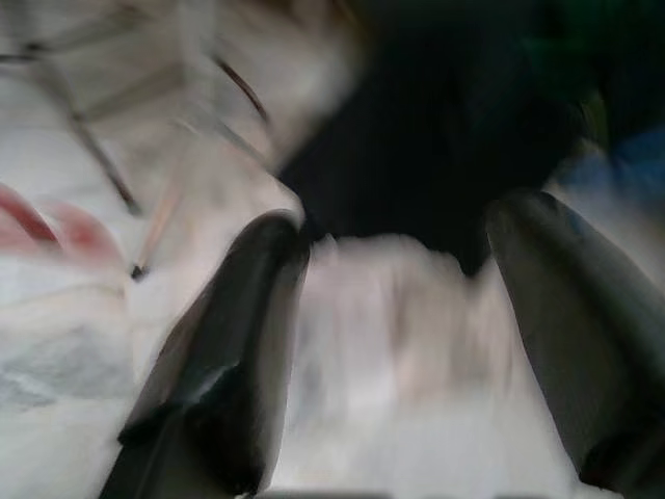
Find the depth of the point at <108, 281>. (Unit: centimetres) 89.5 cm.
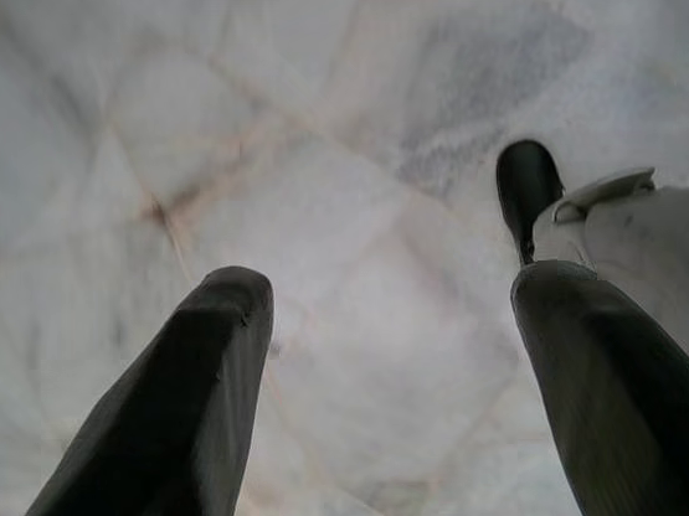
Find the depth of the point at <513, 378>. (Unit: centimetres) 65.5 cm.
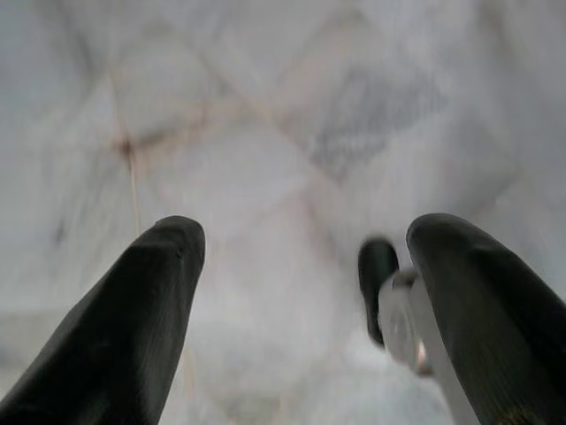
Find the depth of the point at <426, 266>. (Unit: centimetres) 9.1 cm.
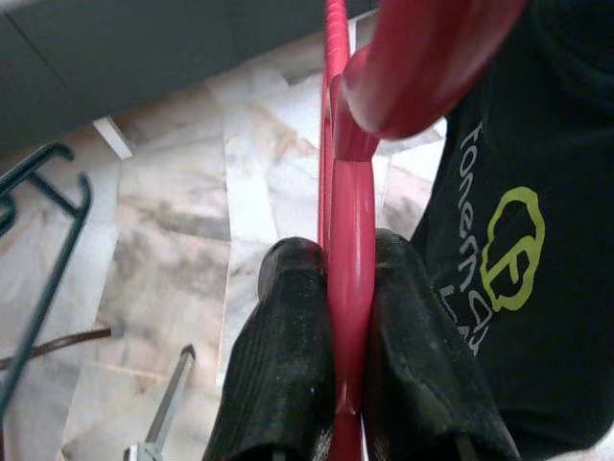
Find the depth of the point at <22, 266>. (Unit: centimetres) 104.2 cm.
